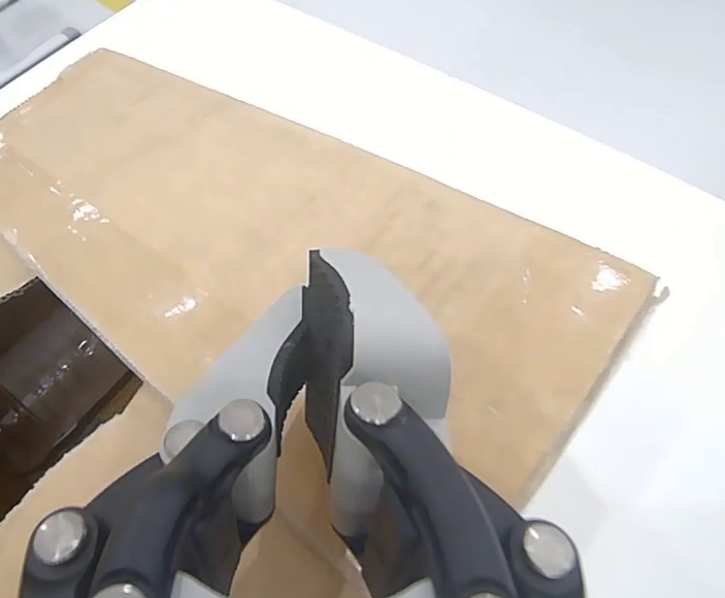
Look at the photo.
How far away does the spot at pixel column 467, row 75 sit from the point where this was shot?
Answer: Around 1356 millimeters
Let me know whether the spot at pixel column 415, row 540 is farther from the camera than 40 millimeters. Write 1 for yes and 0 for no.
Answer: 1
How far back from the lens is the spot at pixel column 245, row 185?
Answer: Around 192 millimeters
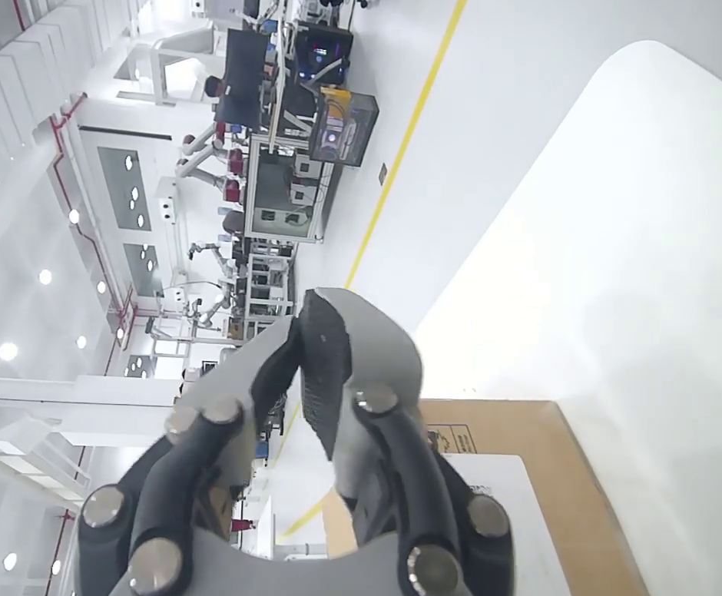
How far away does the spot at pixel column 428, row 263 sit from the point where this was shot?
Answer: Around 1899 millimeters
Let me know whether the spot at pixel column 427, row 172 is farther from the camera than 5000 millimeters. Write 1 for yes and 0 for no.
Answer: 0
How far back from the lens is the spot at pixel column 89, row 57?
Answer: Around 4177 millimeters
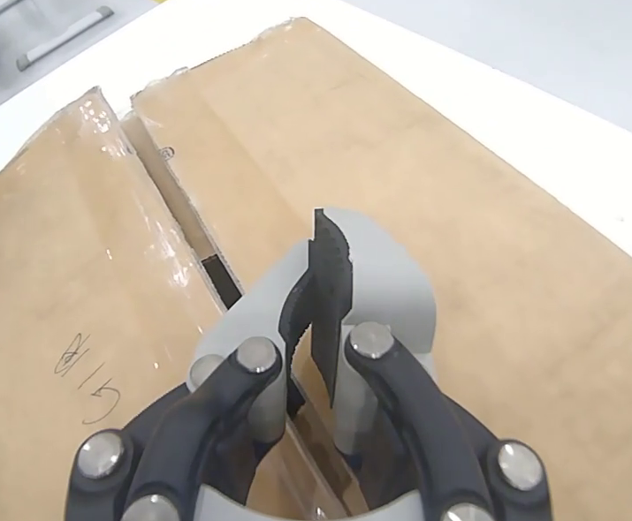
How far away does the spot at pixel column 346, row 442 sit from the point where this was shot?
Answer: Around 94 millimeters
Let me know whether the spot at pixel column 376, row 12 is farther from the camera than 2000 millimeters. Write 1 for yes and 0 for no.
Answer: 0
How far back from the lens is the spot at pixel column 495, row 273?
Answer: Around 147 millimeters
